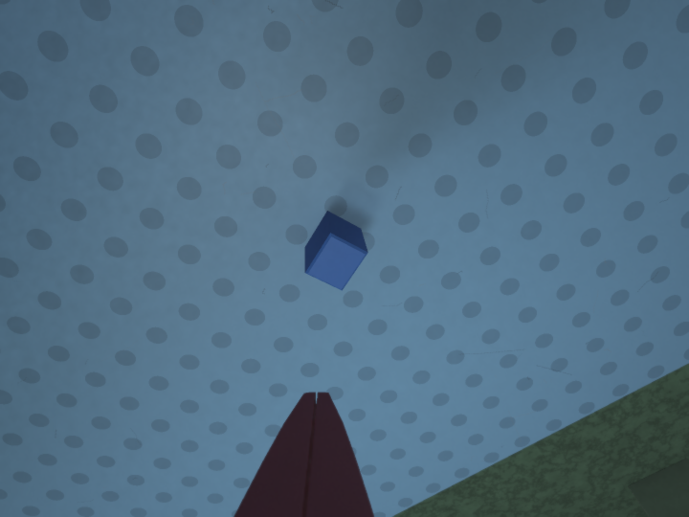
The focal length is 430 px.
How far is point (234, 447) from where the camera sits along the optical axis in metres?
0.402

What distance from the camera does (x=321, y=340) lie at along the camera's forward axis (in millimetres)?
354

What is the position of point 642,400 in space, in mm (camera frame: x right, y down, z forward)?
(1195, 569, 1723)

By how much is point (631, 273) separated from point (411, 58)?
0.250 metres

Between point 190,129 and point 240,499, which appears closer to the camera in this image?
point 190,129

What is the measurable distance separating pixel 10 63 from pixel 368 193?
22.5 cm

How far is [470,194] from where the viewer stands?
306 mm

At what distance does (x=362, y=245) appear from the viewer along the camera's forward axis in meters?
0.280

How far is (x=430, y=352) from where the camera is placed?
0.369 meters

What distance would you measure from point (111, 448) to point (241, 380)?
0.143 m

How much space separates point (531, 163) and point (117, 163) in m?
0.277

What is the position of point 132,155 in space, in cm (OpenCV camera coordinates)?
(-13.5, -6.6, 27.5)

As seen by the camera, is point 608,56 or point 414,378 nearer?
point 608,56

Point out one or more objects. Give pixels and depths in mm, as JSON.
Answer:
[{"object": "block", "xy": [335, 251], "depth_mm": 271}]

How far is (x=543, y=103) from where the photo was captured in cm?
28.1

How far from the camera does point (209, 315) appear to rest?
334 millimetres

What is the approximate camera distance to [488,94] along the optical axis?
0.905 feet

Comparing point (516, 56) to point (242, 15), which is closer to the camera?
point (242, 15)
